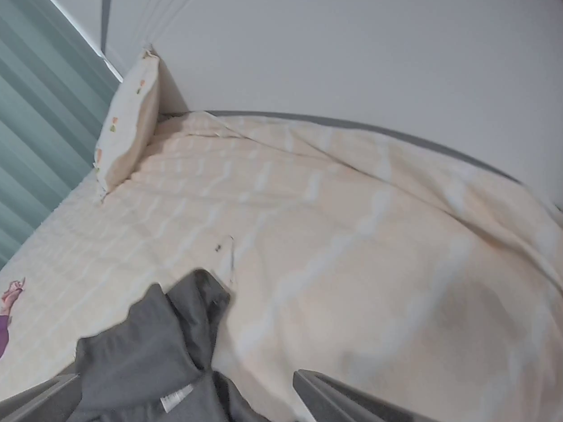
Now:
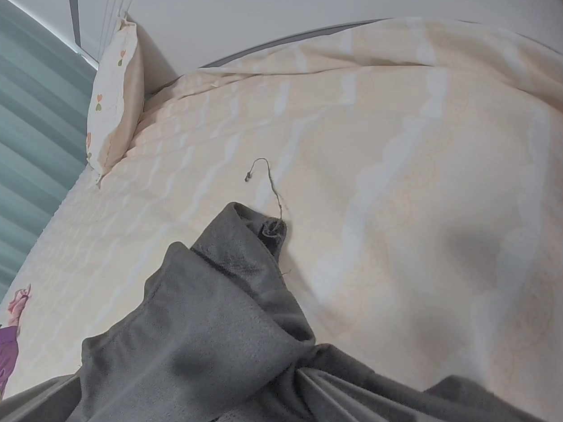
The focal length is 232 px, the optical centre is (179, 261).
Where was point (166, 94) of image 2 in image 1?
[176, 125]
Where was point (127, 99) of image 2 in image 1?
[139, 127]
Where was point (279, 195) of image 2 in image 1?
[234, 271]
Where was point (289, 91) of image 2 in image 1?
[270, 172]
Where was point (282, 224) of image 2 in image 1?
[228, 295]
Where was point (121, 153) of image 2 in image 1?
[126, 174]
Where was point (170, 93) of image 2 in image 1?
[180, 125]
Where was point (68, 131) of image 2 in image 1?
[79, 131]
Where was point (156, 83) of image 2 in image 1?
[169, 109]
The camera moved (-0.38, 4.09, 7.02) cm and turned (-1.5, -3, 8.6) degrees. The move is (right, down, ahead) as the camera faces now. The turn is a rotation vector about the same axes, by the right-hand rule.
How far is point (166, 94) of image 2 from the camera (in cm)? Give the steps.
Match in image 1: (176, 125)
Lens distortion: too large to triangulate
Depth by eye ≈ 57.0 cm
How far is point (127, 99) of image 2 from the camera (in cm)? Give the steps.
Match in image 1: (139, 127)
Lens distortion: too large to triangulate
Depth by eye ≈ 49.0 cm
